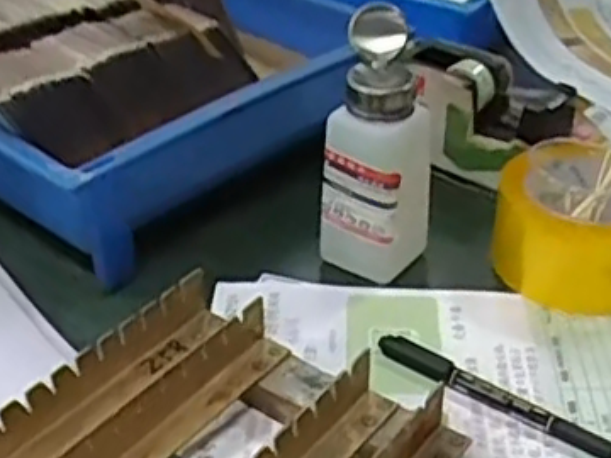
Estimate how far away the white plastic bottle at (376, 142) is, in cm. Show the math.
Edge pixels: (384, 3), (371, 282)
Real span ≈ 16.4 cm
Span in pixels = √((384 − 371)² + (282 − 3)²) = 279 px
Focal length ≈ 950 px
Depth = focal length × real span ÷ span in pixels = 950 × 16.4 ÷ 279 = 55.8 cm
